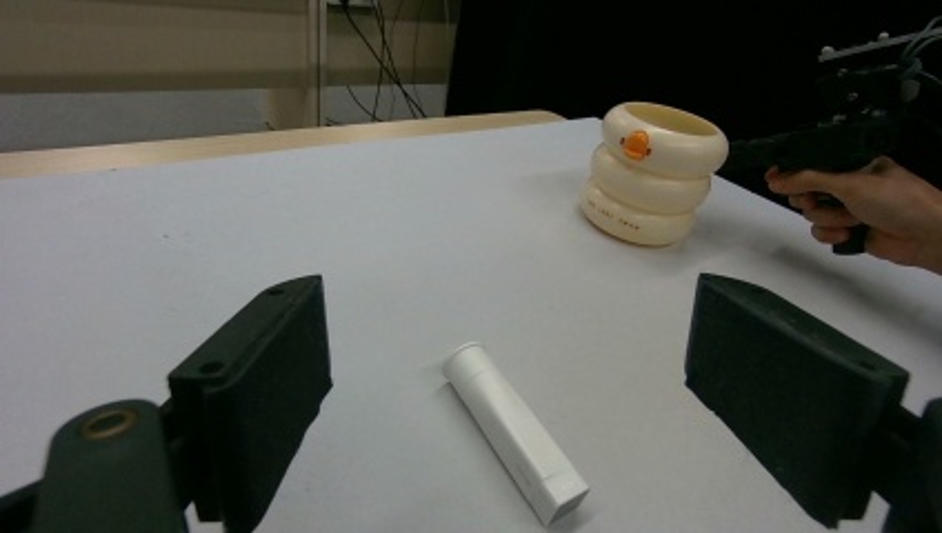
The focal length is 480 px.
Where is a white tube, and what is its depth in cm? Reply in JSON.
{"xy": [512, 431], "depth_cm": 21.4}
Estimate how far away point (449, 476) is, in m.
0.213
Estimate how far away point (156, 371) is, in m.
0.230
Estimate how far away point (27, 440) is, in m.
0.193
